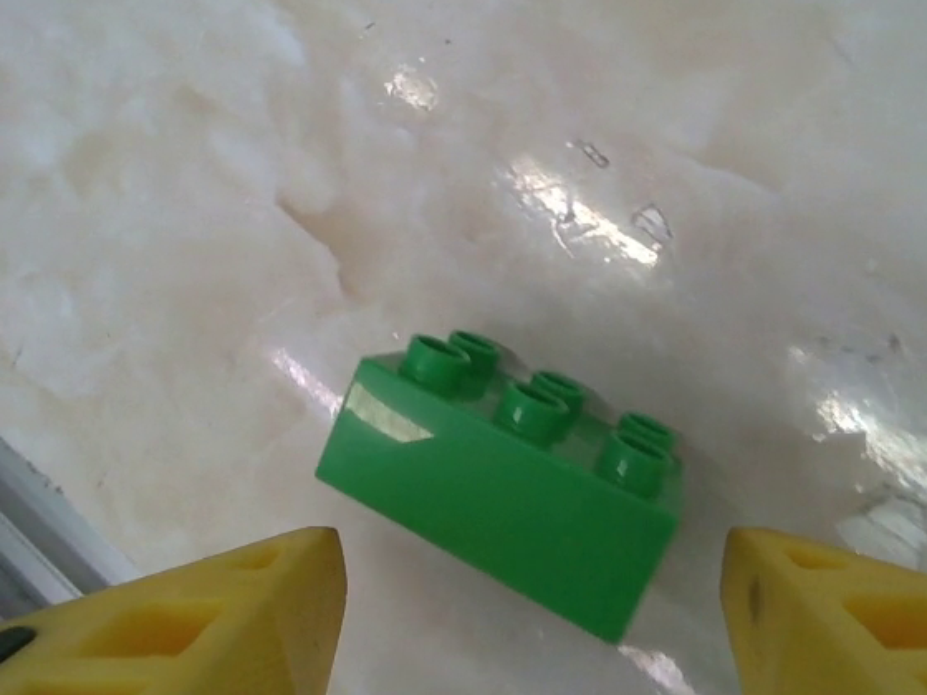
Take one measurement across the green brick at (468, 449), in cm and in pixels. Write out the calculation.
Physical size ≈ 4.6 cm
Endpoints: (350, 390), (664, 547)
Size in the image = √((664 - 350)² + (547 - 390)²) = 351 px
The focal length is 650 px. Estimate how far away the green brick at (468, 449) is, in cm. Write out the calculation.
Depth = focal length × physical size / size in the image = 650 × 4.6 / 351 = 8.5 cm
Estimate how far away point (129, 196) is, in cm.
13.7
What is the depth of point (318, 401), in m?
0.13
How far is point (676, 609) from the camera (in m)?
0.11
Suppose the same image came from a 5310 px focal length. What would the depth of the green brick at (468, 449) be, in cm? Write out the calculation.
Depth = focal length × physical size / size in the image = 5310 × 4.6 / 351 = 69.6 cm
